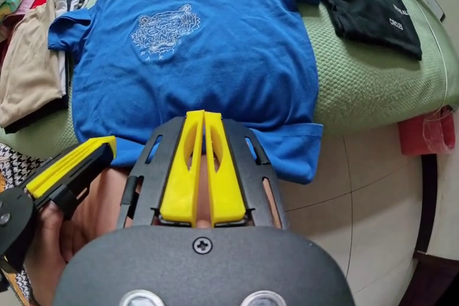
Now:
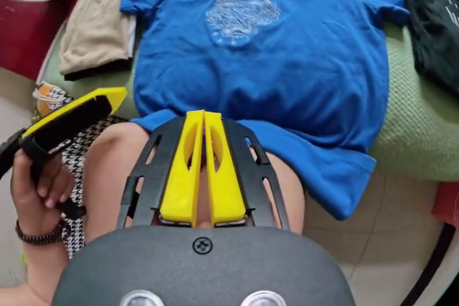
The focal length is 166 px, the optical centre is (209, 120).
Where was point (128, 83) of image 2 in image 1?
[68, 122]
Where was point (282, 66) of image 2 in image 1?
[210, 68]
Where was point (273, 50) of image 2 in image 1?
[199, 55]
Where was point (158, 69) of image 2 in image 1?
[94, 101]
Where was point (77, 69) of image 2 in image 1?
[15, 119]
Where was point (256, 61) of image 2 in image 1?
[185, 69]
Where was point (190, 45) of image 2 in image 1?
[121, 69]
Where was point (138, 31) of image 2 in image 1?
[68, 66]
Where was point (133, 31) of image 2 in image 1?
[63, 67]
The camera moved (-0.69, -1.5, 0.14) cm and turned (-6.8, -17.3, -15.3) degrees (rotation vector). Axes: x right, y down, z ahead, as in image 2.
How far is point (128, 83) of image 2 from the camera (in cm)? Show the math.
Match in image 1: (68, 122)
Lens distortion: too large to triangulate
Depth ≈ 31.4 cm
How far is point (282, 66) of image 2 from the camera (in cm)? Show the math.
Match in image 1: (210, 68)
Lens distortion: too large to triangulate
Depth ≈ 19.0 cm
